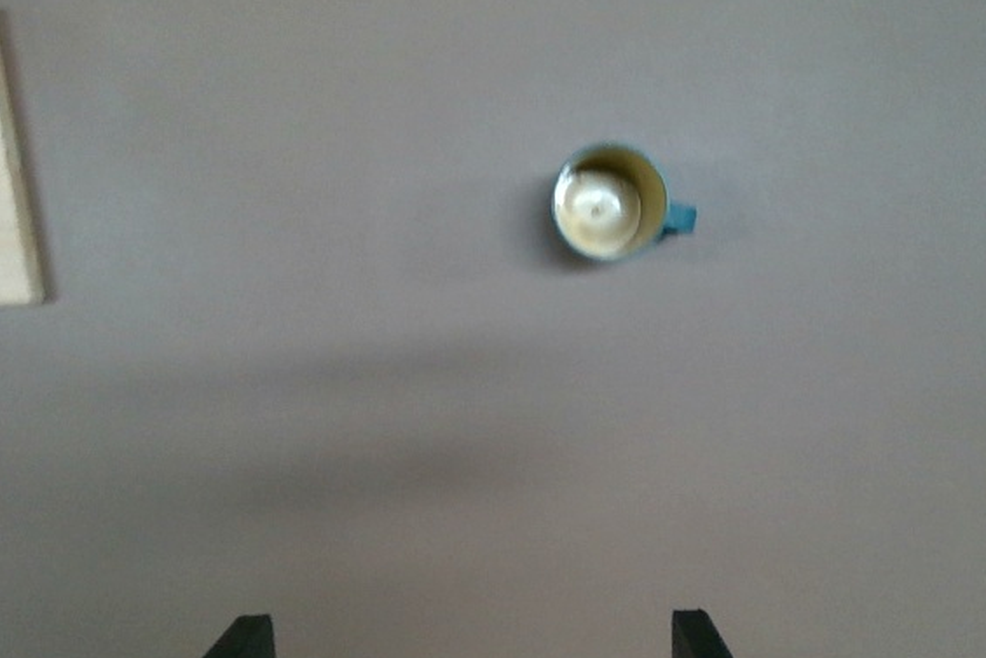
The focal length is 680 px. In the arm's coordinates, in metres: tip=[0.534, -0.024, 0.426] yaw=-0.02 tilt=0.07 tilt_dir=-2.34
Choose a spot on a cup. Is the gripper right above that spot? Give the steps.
Cup: at (611, 206)
Where the gripper would land: (525, 363)
Error right in the picture ≈ 0.072 m
Error up in the picture ≈ 0.130 m
Picture right, in the arm's axes = (cos(yaw), sin(yaw)) = (cos(-0.02), sin(-0.02)) = (1.000, -0.020)
Picture up, in the arm's axes = (-sin(yaw), cos(yaw)) = (0.020, 1.000)
Move = error right × picture right + error up × picture up = 0.072 × (1.000, -0.020) + 0.130 × (0.020, 1.000) = (0.075, 0.129) m
Goal = tip + move = (0.534, -0.024) + (0.075, 0.129) = (0.609, 0.105) m
Length of the move = √(0.075² + 0.129²) = 0.149 m
Lined up (within 0.02 m)? 0.149 ≥ 0.02, so no
